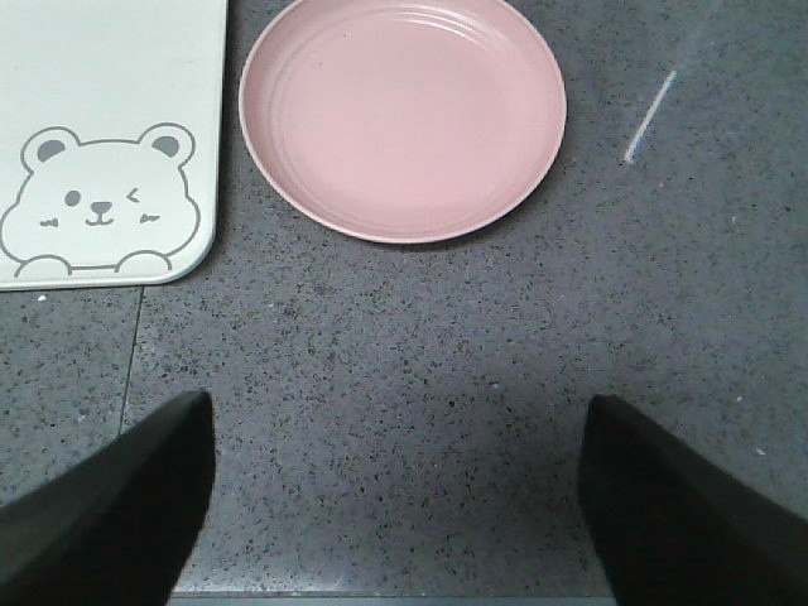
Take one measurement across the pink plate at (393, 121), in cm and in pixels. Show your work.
Physical size ≈ 19.3 cm
Edges: (241, 121), (563, 121)
Size in pixels = 563 - 241 = 322 px
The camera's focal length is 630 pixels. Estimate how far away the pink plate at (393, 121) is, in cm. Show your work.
Distance = focal length × physical size / size in pixels = 630 × 19.3 / 322 = 37.8 cm
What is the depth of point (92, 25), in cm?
42.6
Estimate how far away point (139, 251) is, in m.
0.37
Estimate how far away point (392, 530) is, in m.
0.32
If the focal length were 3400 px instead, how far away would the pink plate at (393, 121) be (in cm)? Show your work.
Distance = focal length × physical size / size in pixels = 3400 × 19.3 / 322 = 203.8 cm
